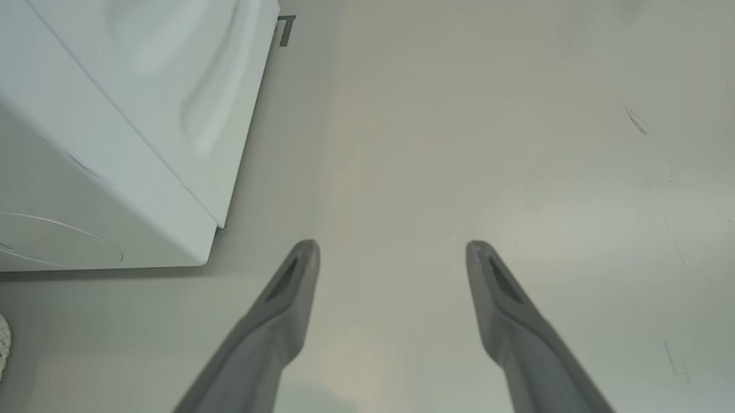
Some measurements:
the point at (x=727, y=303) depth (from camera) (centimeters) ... 29
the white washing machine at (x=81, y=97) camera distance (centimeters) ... 22
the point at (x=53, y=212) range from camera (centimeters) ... 26
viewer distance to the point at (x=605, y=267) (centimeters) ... 33
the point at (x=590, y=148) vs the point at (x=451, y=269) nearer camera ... point at (x=451, y=269)
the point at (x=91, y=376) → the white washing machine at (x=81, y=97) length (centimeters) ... 25
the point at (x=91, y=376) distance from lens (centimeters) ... 32
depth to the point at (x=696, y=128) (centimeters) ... 41
